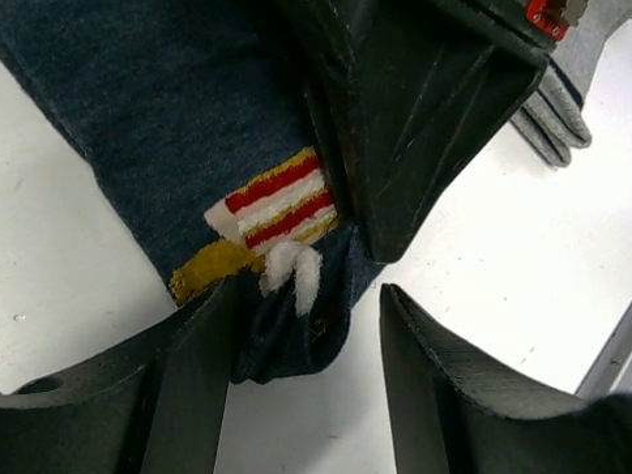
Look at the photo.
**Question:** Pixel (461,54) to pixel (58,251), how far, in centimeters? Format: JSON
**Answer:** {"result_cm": 12.3}

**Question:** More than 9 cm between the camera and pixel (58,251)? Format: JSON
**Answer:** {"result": true}

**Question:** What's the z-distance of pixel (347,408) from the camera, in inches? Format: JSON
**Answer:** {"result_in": 7.1}

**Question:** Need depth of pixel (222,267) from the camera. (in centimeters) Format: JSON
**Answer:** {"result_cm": 15.8}

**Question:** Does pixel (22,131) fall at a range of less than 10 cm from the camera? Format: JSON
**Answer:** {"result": false}

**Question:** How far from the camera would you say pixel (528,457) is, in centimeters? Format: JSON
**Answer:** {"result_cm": 4.7}

